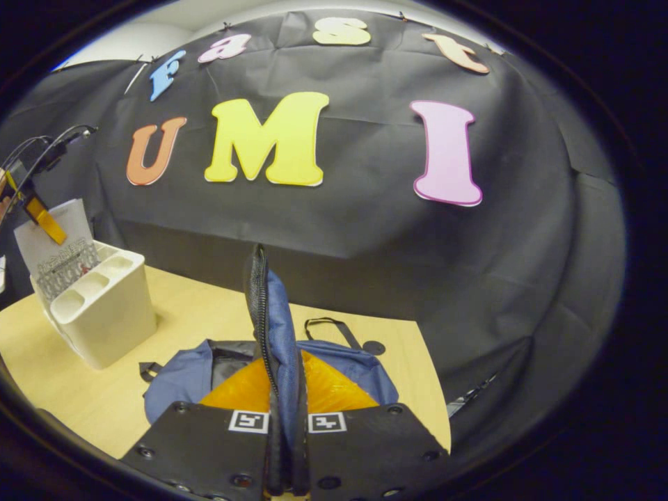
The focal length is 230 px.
In camera coordinates, the bookshelf located at <106, 313> has a depth of 21.7 centimetres.
Between the schoolbag located at <193, 376> and the bookshelf located at <106, 313>, the distance is 19.5 centimetres.
Comparing pixel <348, 187> and the schoolbag located at <193, 376>, the more distant object is pixel <348, 187>.
The Euclidean distance from pixel <213, 202> to pixel <134, 215> measures 42.1 centimetres.
Pixel <220, 271> and pixel <348, 187> are 45.2 centimetres apart.
For pixel <108, 225> versus pixel <264, 159>, the deeper object is pixel <108, 225>.
Taking depth into account, pixel <108, 225> and pixel <264, 159> are 86.2 centimetres apart.
